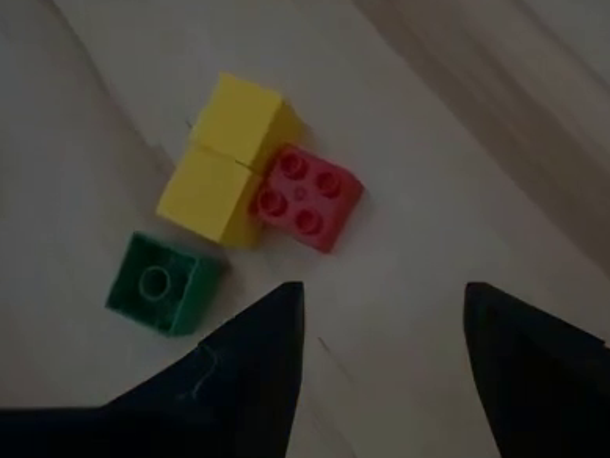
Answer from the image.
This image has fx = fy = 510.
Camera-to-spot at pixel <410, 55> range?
Approx. 210 mm.
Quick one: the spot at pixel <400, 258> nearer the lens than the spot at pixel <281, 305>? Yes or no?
No.
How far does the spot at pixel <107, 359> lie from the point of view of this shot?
Approx. 229 mm.
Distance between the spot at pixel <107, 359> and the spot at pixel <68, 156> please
Approx. 99 mm.
